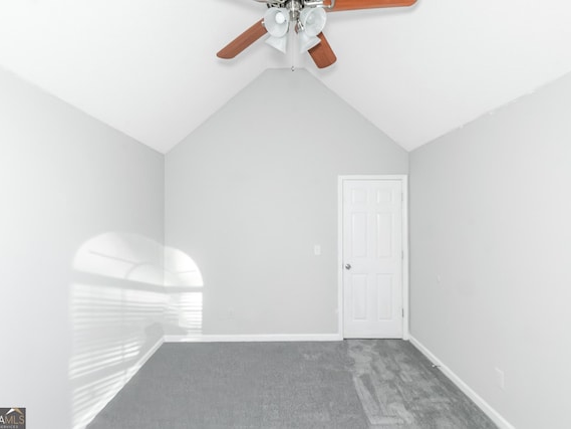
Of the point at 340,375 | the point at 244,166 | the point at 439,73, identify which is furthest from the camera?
the point at 244,166

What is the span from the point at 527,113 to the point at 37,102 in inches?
121

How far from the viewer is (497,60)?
215cm

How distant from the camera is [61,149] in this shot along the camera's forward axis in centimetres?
221

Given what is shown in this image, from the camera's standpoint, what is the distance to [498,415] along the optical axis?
98.0 inches

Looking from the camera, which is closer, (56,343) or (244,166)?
(56,343)

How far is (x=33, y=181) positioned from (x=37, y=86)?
1.86ft

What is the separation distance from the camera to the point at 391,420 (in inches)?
101

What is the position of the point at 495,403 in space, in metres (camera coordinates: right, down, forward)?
(1.57, 1.41, 2.54)

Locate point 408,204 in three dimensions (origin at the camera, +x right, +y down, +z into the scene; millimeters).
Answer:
(1560, -127, 4293)

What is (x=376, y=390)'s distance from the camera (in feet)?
9.83

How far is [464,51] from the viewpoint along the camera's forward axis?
227 cm

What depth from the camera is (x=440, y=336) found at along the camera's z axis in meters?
3.46

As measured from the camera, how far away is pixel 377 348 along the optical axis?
3.98 meters

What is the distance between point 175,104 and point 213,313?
8.19 ft

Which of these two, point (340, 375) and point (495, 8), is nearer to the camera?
point (495, 8)

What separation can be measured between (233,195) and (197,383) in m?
2.13

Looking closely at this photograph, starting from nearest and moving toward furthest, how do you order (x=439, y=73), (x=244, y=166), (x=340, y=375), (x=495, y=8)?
(x=495, y=8) < (x=439, y=73) < (x=340, y=375) < (x=244, y=166)

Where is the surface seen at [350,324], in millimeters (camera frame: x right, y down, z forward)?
(826, 1386, 4296)

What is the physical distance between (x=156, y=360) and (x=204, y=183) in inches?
82.3

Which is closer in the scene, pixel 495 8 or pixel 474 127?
pixel 495 8

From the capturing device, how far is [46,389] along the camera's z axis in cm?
206

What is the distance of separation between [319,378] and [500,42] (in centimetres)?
300
